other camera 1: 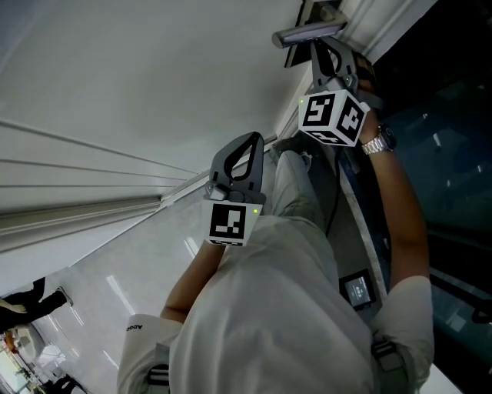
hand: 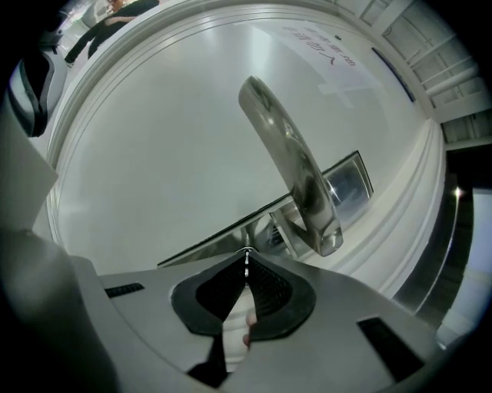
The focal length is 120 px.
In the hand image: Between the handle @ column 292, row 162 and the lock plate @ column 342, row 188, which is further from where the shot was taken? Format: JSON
{"estimate": "lock plate"}
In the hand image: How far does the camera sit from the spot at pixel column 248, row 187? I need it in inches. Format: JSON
{"estimate_in": 5.2}
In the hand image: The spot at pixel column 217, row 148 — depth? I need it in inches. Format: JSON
{"estimate_in": 5.1}
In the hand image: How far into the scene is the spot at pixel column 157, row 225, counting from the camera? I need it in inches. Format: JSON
{"estimate_in": 5.3}
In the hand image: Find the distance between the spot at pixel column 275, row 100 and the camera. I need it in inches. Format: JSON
{"estimate_in": 2.3}
